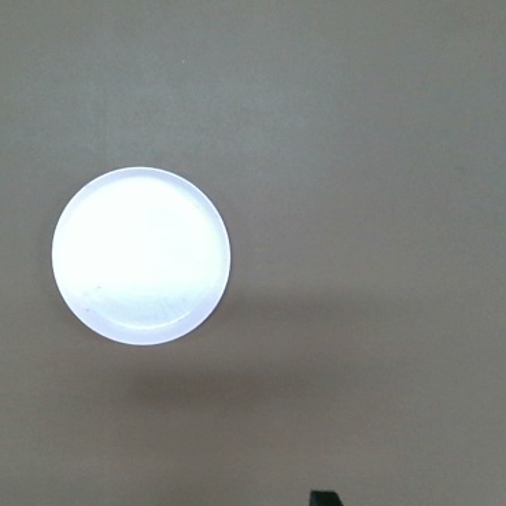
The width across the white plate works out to 0.18 m.
